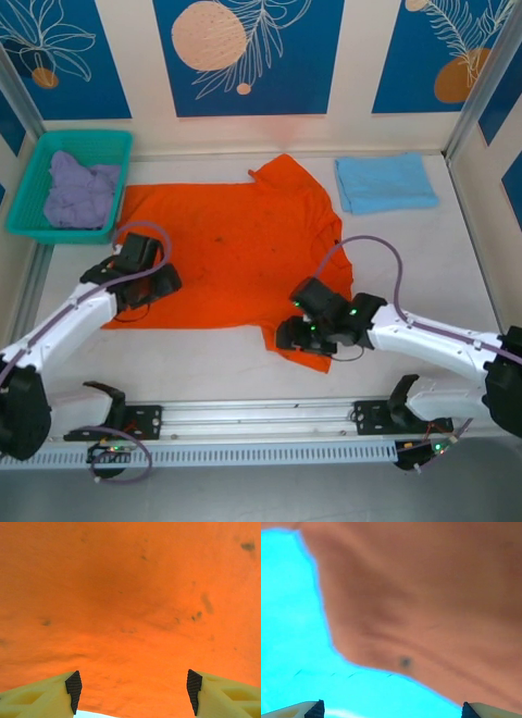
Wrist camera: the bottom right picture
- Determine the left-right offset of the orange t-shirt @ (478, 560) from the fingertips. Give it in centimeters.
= right 3.7
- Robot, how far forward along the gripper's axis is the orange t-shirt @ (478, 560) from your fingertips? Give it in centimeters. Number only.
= 4.7
